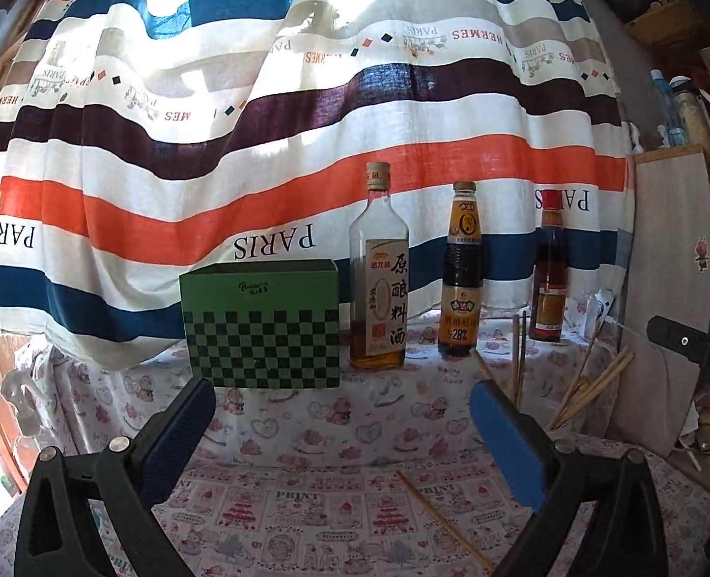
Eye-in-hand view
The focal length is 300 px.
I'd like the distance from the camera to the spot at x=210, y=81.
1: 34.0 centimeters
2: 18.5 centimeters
1
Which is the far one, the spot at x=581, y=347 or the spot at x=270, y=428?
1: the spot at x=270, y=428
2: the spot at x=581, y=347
2
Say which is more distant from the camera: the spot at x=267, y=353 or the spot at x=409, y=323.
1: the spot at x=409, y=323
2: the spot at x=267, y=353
1
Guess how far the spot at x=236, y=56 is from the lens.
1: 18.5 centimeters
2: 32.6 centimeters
2
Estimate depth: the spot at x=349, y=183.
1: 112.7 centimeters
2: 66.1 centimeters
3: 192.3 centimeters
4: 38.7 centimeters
4
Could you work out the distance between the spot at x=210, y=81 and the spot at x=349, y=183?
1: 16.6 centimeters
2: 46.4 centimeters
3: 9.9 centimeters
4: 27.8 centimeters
4
